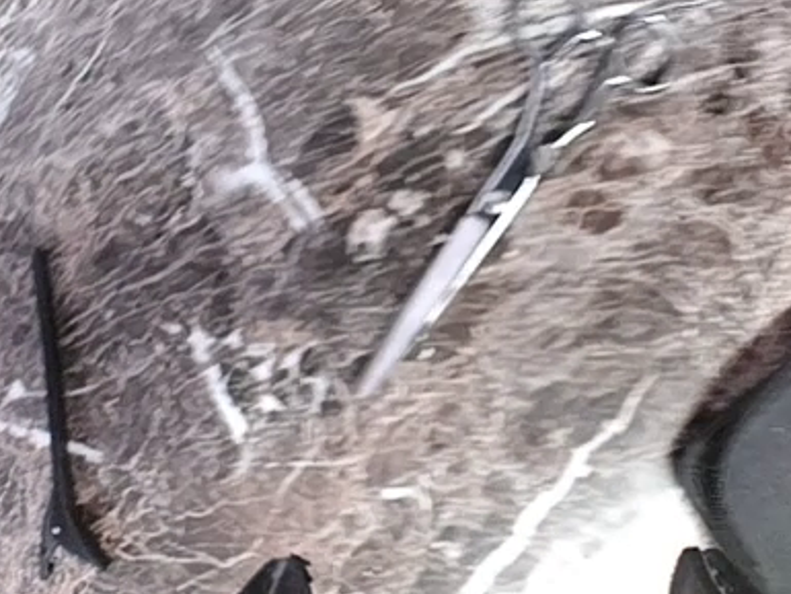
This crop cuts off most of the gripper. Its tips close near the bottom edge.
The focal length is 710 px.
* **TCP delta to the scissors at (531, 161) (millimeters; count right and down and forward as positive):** [+13, -13, +146]
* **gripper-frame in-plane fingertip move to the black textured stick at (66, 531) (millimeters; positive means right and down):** [-146, +93]
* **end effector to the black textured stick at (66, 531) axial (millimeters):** 74
